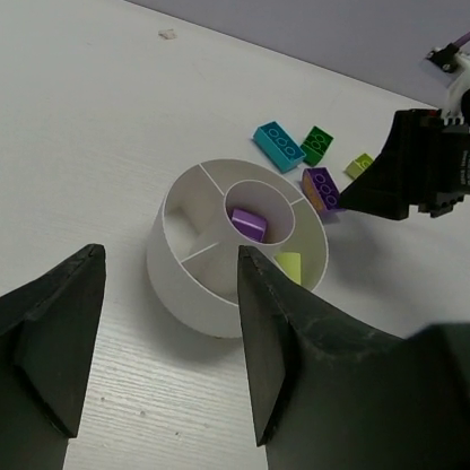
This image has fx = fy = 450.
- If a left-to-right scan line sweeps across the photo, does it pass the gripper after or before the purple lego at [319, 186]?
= before
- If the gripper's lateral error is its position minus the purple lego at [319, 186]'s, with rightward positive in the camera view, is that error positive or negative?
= negative
